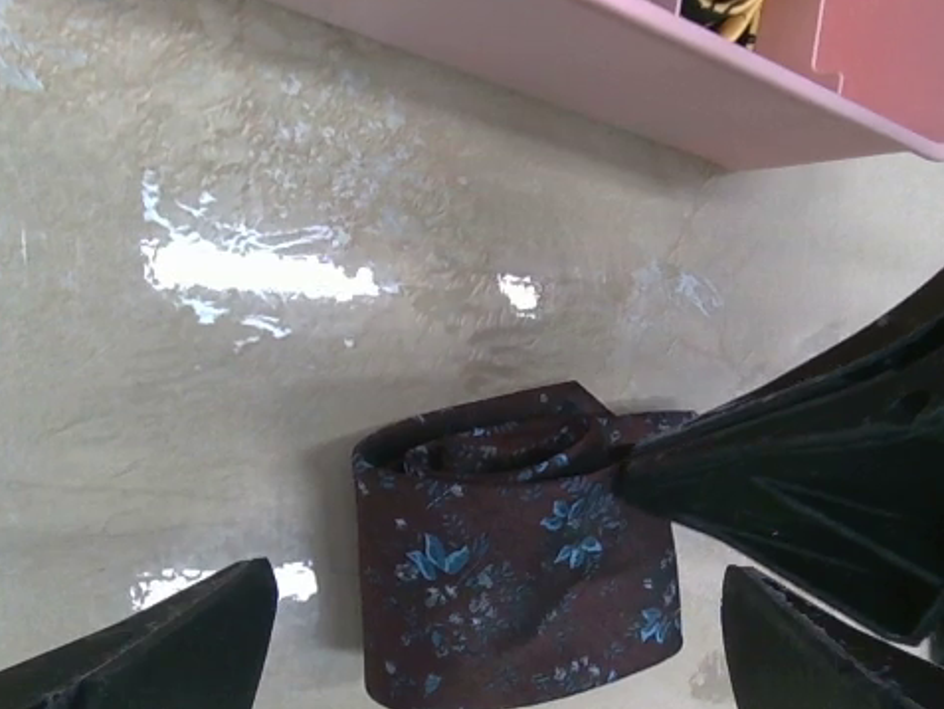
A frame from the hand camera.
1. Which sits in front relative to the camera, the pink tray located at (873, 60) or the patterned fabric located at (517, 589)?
patterned fabric
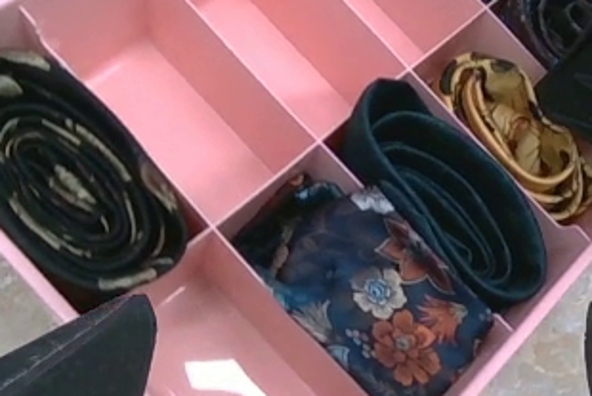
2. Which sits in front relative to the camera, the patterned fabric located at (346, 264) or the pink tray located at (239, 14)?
patterned fabric
